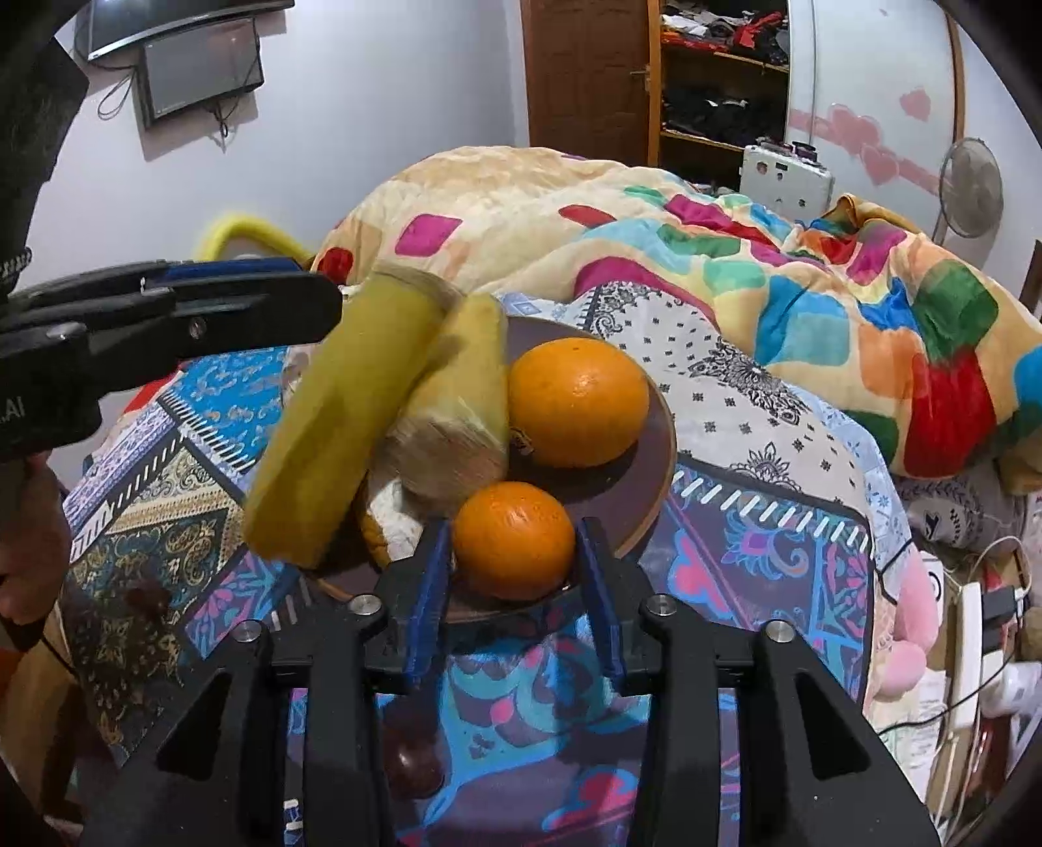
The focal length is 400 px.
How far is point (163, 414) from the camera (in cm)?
24.4
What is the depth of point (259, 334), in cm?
8.0
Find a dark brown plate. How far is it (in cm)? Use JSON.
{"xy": [658, 449], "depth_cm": 16.3}
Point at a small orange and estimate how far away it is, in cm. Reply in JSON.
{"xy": [515, 537], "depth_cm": 10.4}
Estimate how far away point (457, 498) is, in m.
0.132
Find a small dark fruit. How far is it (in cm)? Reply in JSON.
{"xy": [414, 760], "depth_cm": 8.8}
